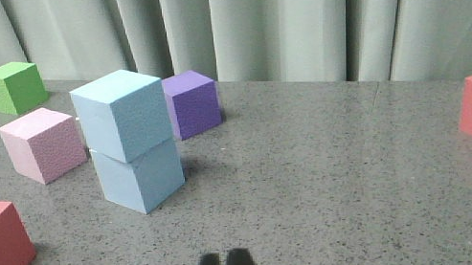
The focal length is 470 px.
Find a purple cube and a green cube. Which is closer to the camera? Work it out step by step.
Purple cube: pixel (191, 98), depth ~ 56.1 cm
Green cube: pixel (12, 85), depth ~ 70.6 cm
Depths: 56.1 < 70.6
Closer: purple cube
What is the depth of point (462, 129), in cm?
50.0
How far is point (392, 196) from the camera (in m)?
0.427
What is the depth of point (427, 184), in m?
0.434
